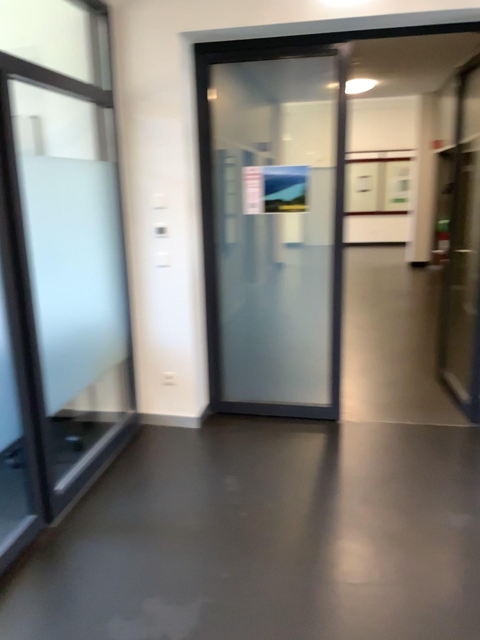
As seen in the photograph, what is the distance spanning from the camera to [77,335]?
9.24 ft

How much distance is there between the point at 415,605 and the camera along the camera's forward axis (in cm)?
205

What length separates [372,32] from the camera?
2959 mm

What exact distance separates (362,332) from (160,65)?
209 cm

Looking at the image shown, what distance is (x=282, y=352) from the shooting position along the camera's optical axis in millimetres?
3766

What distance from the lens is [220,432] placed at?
3566 mm

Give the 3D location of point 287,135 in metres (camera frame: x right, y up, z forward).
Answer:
(0.31, 1.12, 3.38)

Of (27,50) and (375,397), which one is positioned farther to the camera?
(375,397)

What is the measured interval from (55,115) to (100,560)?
8.14 feet

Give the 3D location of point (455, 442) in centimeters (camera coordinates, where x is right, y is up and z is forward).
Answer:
(132, -79, 328)

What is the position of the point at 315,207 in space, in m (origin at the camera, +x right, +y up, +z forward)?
(0.49, 0.67, 3.42)

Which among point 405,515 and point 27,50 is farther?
point 27,50

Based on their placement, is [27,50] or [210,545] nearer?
[210,545]

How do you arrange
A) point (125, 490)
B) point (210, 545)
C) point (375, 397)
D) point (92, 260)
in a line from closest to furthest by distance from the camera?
point (210, 545) < point (125, 490) < point (92, 260) < point (375, 397)

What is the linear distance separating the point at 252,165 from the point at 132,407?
1.82 m

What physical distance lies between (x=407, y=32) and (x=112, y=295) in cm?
233

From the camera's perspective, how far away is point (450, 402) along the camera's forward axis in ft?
12.7

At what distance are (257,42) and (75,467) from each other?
104 inches

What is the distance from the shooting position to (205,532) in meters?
2.51

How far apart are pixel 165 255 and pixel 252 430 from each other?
1.30 meters

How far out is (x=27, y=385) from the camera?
243cm

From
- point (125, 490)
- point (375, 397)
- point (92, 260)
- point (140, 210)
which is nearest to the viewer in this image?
point (125, 490)

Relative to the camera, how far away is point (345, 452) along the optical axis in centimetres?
322
